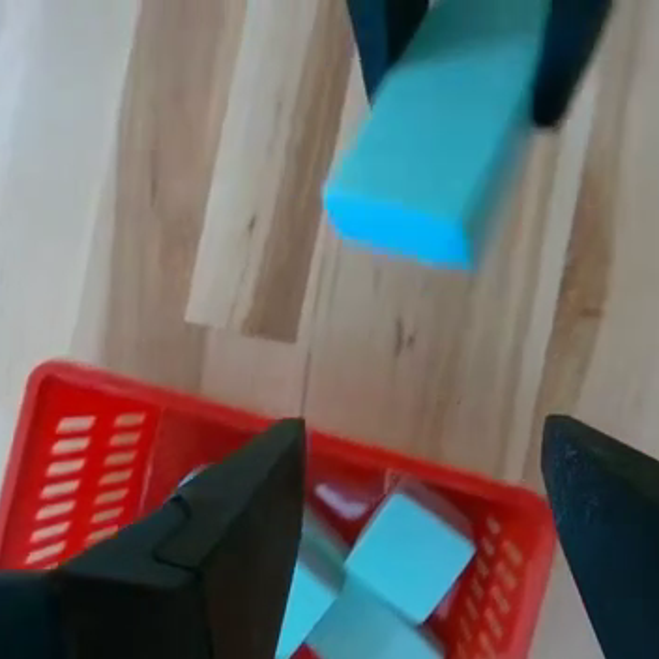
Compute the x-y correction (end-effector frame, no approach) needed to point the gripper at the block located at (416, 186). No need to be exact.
left by 0 centimetres, up by 5 centimetres
